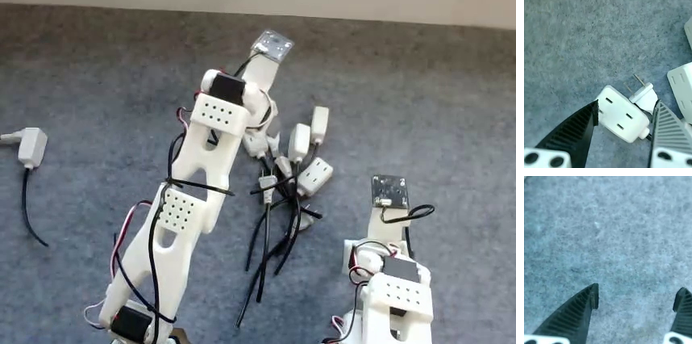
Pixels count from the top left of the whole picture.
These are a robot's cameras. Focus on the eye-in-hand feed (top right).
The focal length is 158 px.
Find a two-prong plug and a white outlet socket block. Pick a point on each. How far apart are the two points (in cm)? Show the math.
Two-prong plug: pixel (642, 93), depth: about 13.9 cm
White outlet socket block: pixel (622, 117), depth: about 13.7 cm
Offset across the image: about 2.7 cm
Depth offset = 13.9 - 13.7 = 0.2 cm
Total distance = sqrt(offset across the image^2 + depth offset^2) = sqrt(2.7^2 + 0.2^2) = 2.7 cm
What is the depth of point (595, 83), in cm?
15.2
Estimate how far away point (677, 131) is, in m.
0.093
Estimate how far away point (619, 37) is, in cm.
14.8
